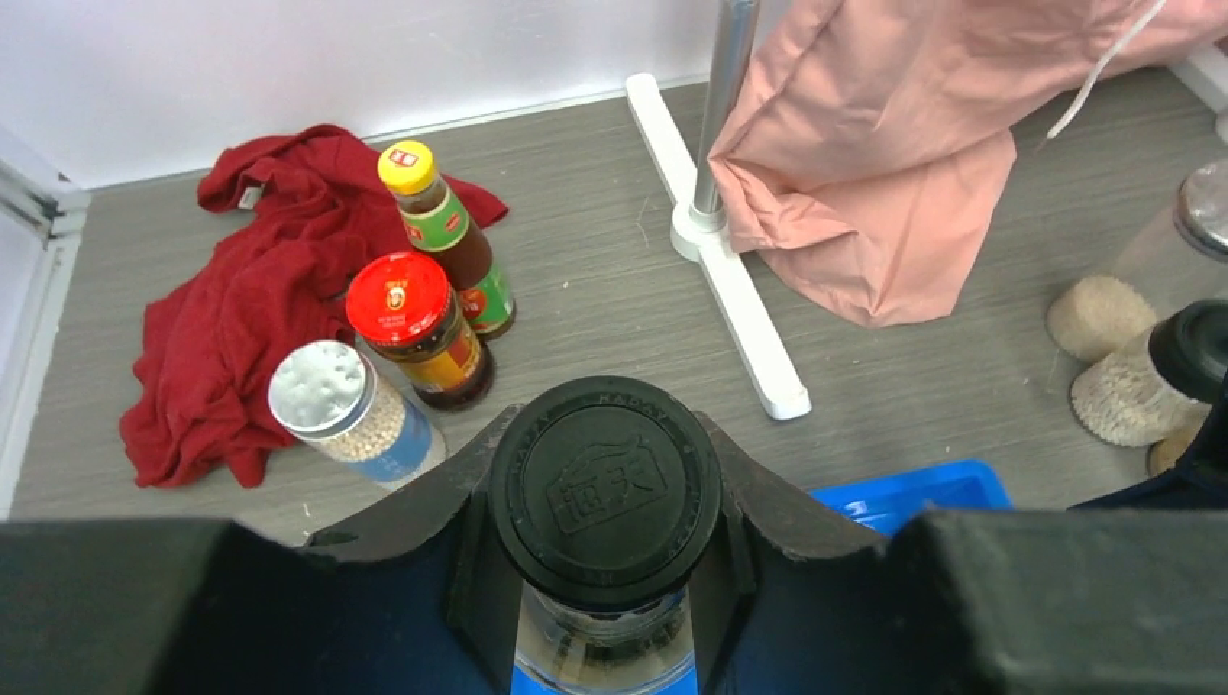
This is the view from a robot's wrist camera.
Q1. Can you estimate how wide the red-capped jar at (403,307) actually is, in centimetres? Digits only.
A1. 5.6

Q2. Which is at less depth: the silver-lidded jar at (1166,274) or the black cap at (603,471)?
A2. black cap

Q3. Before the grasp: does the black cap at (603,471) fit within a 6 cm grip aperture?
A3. yes

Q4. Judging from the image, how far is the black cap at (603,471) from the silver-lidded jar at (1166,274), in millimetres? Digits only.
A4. 464

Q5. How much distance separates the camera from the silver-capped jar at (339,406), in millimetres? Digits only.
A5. 348

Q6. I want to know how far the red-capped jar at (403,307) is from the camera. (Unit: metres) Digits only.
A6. 0.387

